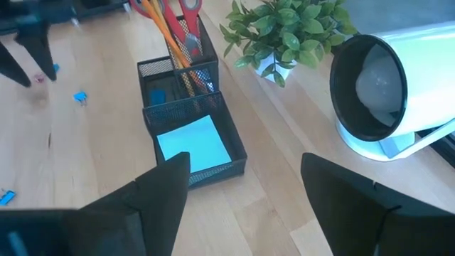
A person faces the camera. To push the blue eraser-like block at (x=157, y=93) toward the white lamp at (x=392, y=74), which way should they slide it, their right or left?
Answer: left
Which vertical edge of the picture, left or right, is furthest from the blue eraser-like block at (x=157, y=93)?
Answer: right
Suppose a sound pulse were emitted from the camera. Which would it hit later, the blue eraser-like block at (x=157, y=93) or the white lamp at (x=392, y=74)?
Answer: the blue eraser-like block
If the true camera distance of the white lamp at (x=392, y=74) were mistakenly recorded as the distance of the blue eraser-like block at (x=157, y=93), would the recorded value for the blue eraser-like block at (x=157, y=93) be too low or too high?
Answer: too low
